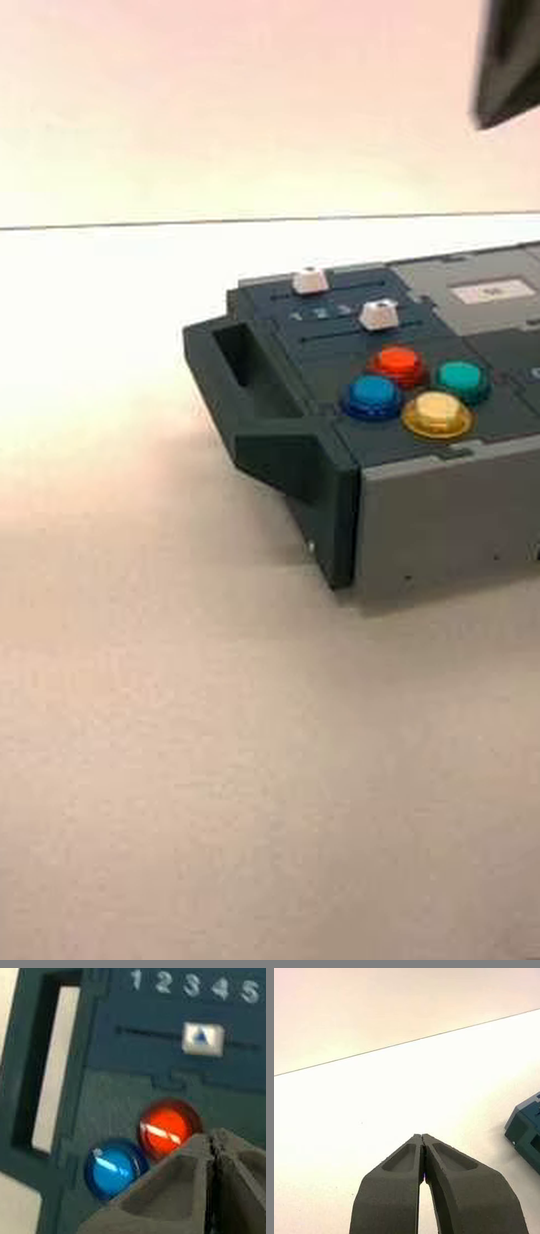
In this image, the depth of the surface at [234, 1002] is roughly 0.278 meters.
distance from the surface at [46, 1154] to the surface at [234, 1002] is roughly 0.131 meters
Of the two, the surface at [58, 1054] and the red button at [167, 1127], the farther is the surface at [58, 1054].
